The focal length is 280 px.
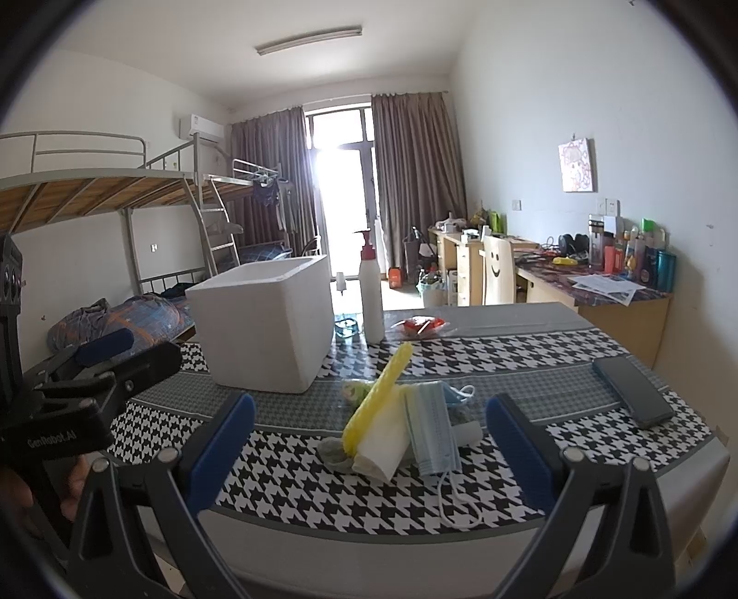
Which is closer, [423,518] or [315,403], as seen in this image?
[423,518]

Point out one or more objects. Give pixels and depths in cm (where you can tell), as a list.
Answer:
- white foam box (265, 318): 32.9 cm
- blue face mask (431, 426): 21.8 cm
- dark phone (632, 392)
- pump bottle (371, 290): 45.6 cm
- red-and-clear packet (421, 325)
- yellow foam net sleeve (377, 396)

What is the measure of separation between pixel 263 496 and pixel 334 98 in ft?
13.805

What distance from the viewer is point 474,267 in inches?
69.33

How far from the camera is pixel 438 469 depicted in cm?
20.0

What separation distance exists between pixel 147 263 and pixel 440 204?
3486 millimetres

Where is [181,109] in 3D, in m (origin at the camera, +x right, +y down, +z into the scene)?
(-2.236, -2.432, 2.116)

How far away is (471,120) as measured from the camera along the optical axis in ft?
8.171

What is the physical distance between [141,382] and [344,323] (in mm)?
464

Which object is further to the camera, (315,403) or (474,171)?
(474,171)

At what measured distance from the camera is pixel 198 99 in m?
2.346

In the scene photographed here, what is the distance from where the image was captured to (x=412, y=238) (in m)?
3.294

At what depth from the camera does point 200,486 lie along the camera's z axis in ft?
0.195

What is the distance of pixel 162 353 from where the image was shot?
9.4cm

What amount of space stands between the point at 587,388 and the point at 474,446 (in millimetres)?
197

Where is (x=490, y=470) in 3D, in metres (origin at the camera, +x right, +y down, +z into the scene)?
(0.111, 0.143, 0.214)

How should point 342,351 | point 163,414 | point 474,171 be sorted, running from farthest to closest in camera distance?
point 474,171 → point 342,351 → point 163,414

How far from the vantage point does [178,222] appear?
2487 mm
